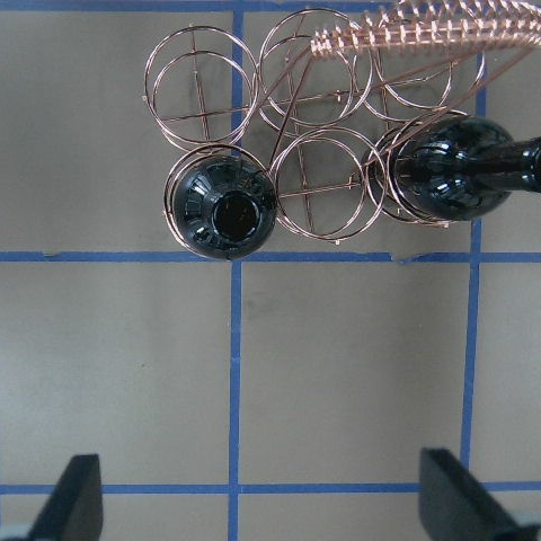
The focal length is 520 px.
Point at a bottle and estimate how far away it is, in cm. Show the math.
Location: (459, 168)
Edge pixels: (468, 116), (498, 205)
Apparent span = sqrt((498 - 468)**2 + (205 - 116)**2) = 94 px
Physical span ~ 6.3 cm
Distance = focal length * physical span / apparent span = 520 * 6.3 / 94 = 34.9 cm
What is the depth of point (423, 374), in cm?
52.4
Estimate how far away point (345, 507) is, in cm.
53.5
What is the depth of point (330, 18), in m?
0.49
